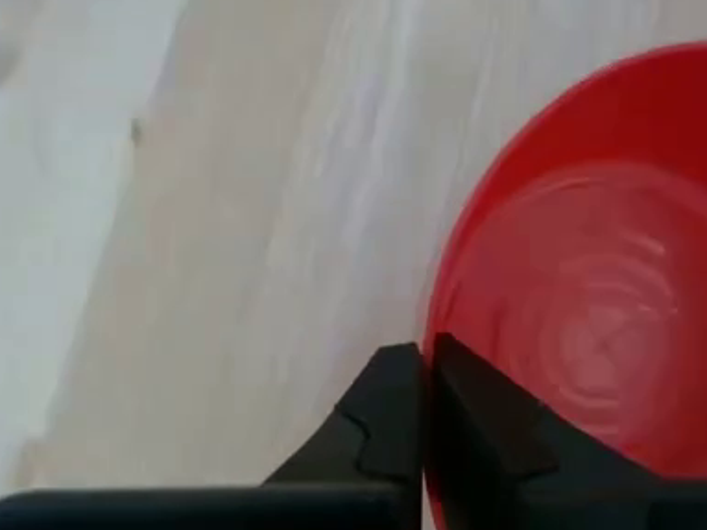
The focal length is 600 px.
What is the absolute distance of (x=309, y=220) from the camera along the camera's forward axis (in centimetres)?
17.5

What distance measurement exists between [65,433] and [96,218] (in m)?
0.063

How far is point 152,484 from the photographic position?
0.552 feet

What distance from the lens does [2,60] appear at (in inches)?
7.52

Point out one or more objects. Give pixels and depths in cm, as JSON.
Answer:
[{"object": "red bowl", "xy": [665, 283], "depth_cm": 13.4}]

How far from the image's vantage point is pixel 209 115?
18.2 centimetres

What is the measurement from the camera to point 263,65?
0.183 m

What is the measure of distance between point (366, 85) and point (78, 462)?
13.8 centimetres

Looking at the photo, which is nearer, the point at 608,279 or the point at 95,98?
the point at 608,279

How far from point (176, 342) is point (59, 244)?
4.8cm

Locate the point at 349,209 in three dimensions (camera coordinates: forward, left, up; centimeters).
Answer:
(17.5, 0.1, 1.6)

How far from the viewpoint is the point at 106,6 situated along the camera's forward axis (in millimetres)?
190

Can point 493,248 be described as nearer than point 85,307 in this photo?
Yes

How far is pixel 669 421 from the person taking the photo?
5.25 inches

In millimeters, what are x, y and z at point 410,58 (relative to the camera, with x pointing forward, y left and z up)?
(180, -17, 63)

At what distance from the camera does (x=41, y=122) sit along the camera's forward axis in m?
0.187

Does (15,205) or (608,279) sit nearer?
(608,279)

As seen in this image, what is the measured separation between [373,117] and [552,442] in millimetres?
130
